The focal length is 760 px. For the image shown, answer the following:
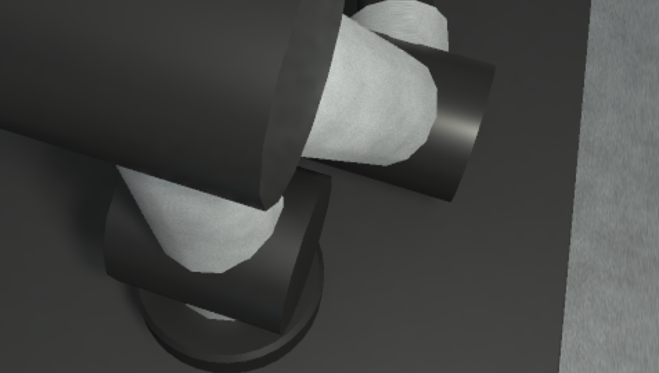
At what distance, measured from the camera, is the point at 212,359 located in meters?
0.496

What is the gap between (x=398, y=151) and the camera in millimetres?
486

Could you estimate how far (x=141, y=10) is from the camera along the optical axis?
231mm

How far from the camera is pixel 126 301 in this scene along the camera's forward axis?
546 millimetres

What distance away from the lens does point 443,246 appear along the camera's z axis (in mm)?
584

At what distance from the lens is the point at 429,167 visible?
51.9cm

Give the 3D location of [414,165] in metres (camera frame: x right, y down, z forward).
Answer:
(0.058, -0.014, 0.522)

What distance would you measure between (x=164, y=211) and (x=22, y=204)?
0.286m

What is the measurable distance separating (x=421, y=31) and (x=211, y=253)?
24.6 cm

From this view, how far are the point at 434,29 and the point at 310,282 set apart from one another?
0.659 ft

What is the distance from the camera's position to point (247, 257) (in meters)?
0.416

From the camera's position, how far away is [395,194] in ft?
1.979

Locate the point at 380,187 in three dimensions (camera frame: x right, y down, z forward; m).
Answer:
(0.040, 0.001, 0.606)

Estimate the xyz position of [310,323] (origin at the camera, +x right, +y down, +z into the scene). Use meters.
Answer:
(-0.013, 0.097, 0.532)

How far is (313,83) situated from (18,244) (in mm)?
361

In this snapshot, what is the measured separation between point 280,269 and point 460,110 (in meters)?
0.173

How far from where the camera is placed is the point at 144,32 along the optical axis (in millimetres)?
231
